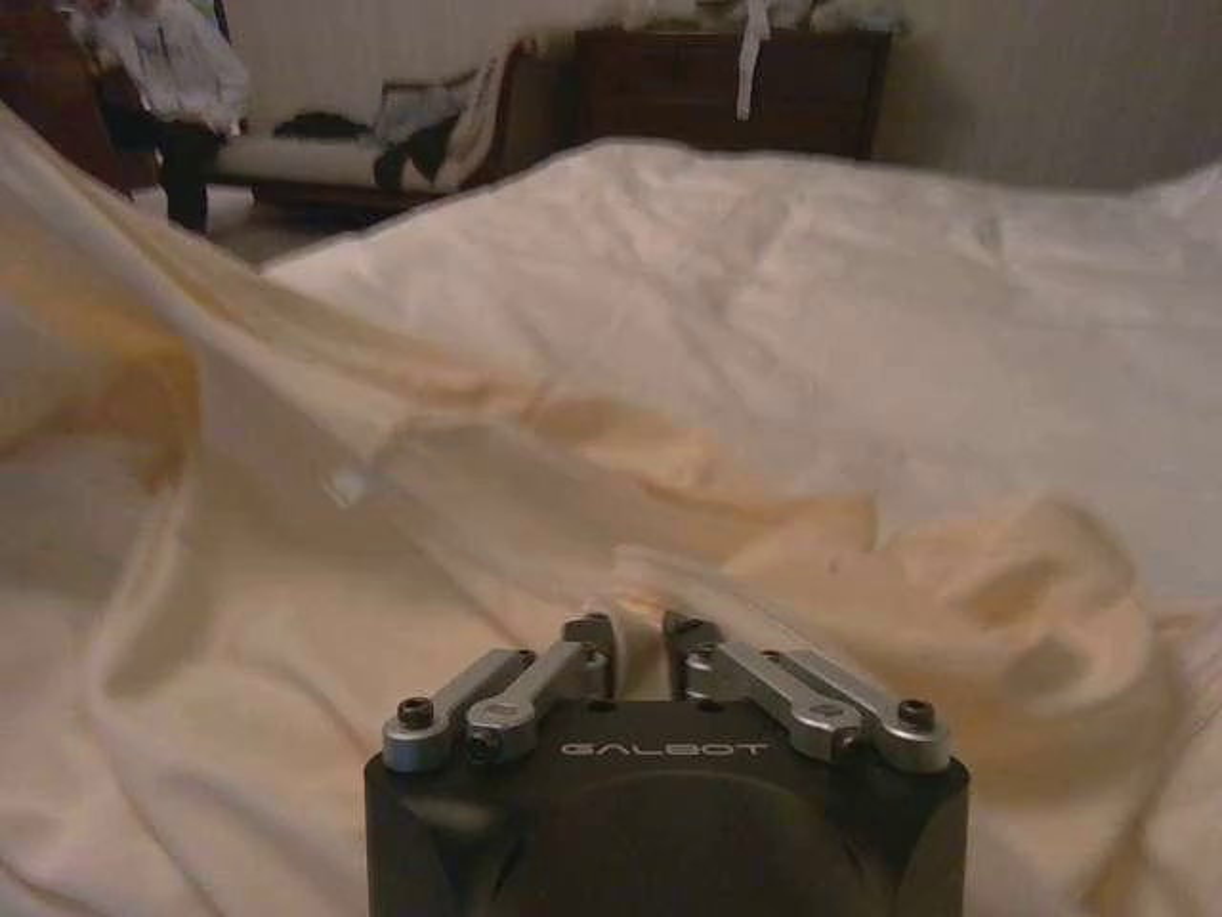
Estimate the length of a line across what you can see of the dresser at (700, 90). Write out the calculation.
Real size ≈ 116.7 cm
Endpoints: (578, 87), (882, 96)
Size in pixels = √((882 - 578)² + (96 - 87)²) = 304 px
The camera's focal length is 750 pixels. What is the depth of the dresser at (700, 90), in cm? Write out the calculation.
Distance = focal length × real size / size in pixels = 750 × 116.7 / 304 = 287.9 cm
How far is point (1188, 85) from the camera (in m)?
2.776
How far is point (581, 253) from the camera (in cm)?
84.4
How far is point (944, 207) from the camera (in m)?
1.186
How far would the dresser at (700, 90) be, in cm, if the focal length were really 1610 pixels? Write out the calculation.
Distance = focal length × real size / size in pixels = 1610 × 116.7 / 304 = 618.0 cm
